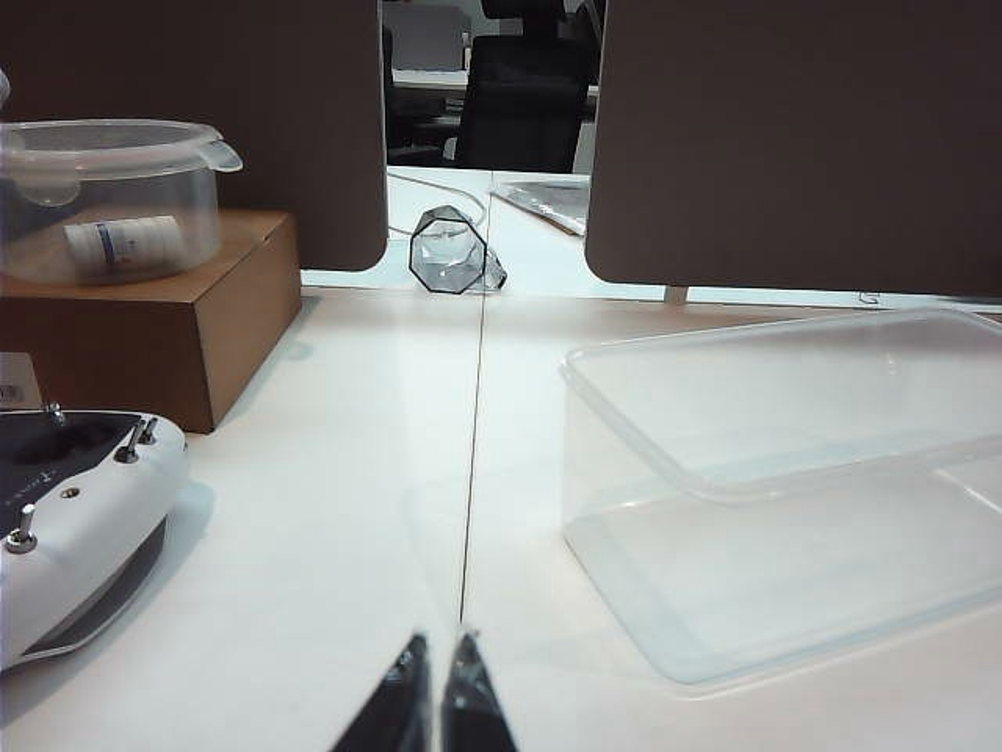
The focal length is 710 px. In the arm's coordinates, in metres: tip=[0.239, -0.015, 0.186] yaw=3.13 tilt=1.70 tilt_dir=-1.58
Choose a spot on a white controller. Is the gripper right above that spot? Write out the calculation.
White controller: pixel (72, 527)
Where the gripper would land: below the picture
Gap right in the picture ≈ -0.165 m
Gap up in the picture ≈ 0.173 m
Picture right, in the arm's axes = (cos(yaw), sin(yaw)) = (cos(3.13), sin(3.13)) = (-1.000, 0.012)
Picture up, in the arm's axes = (-sin(yaw), cos(yaw)) = (-0.012, -1.000)
Move = gap right * picture right + gap up * picture up = -0.165 * (-1.000, 0.012) + 0.173 * (-0.012, -1.000) = (0.163, -0.175) m
Target = tip + move = (0.239, -0.015) + (0.163, -0.175) = (0.402, -0.190) m
Distance to move = sqrt(0.163^2 + (-0.175)^2) = 0.239 m
Lined up (within 0.02 m)? 0.239 >= 0.02, so no
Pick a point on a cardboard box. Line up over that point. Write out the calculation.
Cardboard box: pixel (151, 329)
Where the gripper would land: below the picture
Gap right in the picture ≈ -0.222 m
Gap up in the picture ≈ 0.367 m
Picture right, in the arm's axes = (cos(yaw), sin(yaw)) = (cos(3.13), sin(3.13)) = (-1.000, 0.012)
Picture up, in the arm's axes = (-sin(yaw), cos(yaw)) = (-0.012, -1.000)
Move = gap right * picture right + gap up * picture up = -0.222 * (-1.000, 0.012) + 0.367 * (-0.012, -1.000) = (0.218, -0.370) m
Target = tip + move = (0.239, -0.015) + (0.218, -0.370) = (0.457, -0.385) m
Distance to move = sqrt(0.218^2 + (-0.370)^2) = 0.429 m
Lined up already (within 0.02 m)? 0.429 >= 0.02, so no
